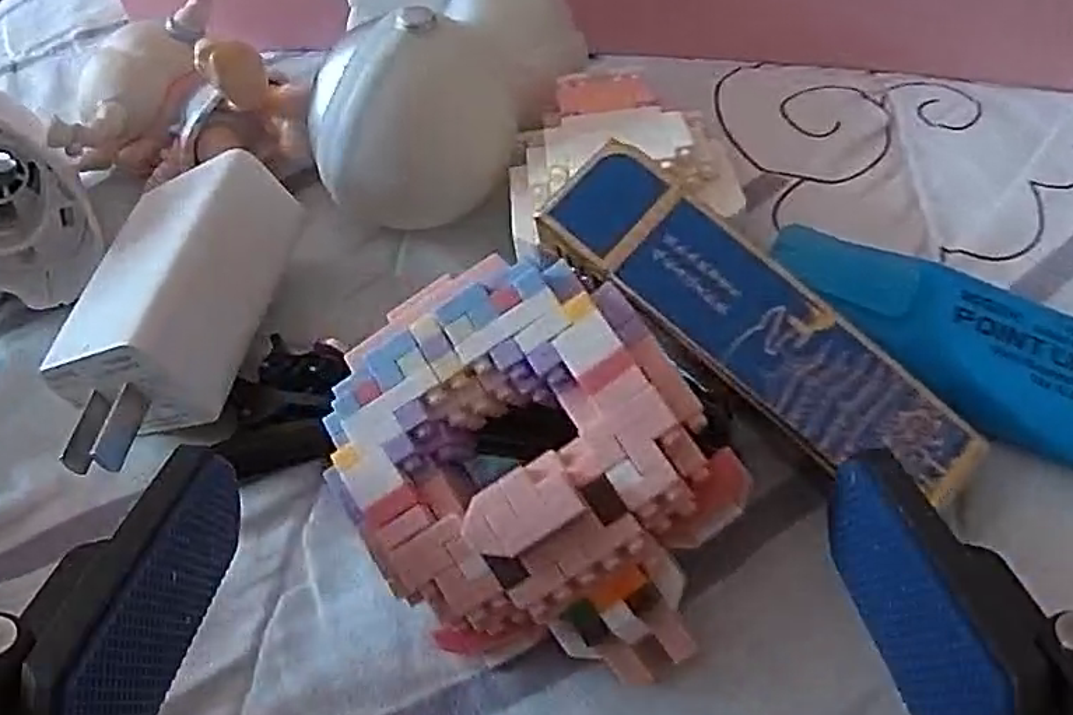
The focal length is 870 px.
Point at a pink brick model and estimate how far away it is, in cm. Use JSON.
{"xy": [556, 547], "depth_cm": 10.7}
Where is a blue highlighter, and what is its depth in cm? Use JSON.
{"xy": [1037, 377], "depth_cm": 12.1}
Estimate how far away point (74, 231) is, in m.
0.170
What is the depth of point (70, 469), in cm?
14.6
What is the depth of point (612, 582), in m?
0.107
